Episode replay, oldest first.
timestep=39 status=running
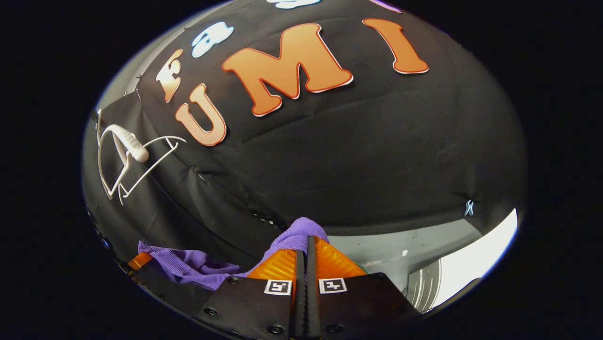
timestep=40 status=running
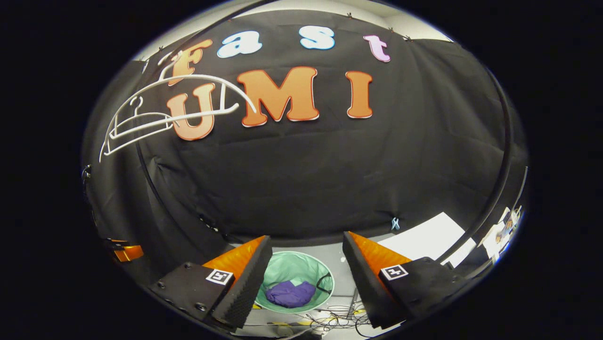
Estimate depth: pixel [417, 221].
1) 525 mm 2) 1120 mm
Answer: 2
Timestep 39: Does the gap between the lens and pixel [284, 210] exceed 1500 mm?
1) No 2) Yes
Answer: 1
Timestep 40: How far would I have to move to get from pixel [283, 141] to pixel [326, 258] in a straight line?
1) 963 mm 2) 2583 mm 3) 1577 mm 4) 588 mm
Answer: 1
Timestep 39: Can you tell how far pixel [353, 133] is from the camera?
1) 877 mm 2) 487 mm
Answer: 2
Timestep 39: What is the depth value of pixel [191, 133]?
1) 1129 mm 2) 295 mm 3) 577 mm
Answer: 3
